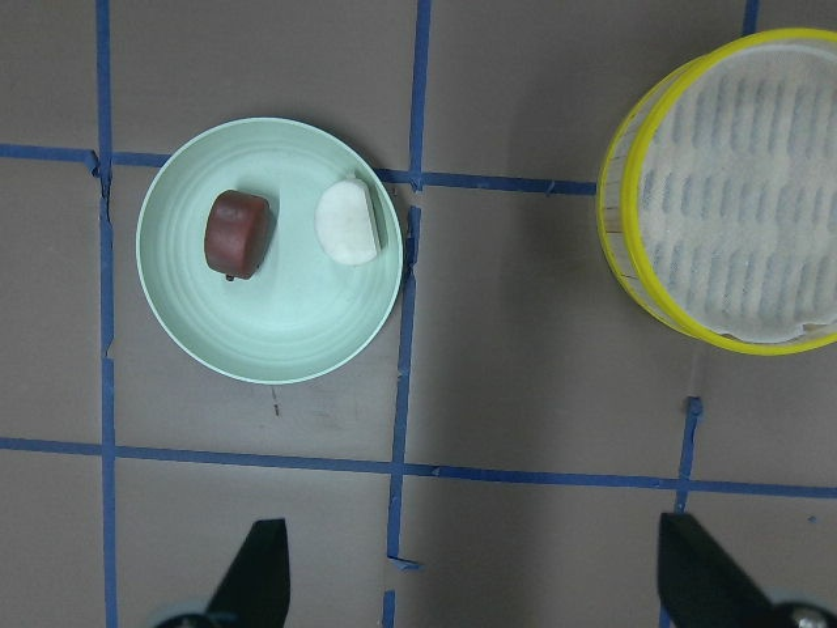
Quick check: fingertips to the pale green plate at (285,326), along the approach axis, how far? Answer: Approximately 32.9 cm.
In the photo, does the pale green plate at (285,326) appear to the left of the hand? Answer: Yes.
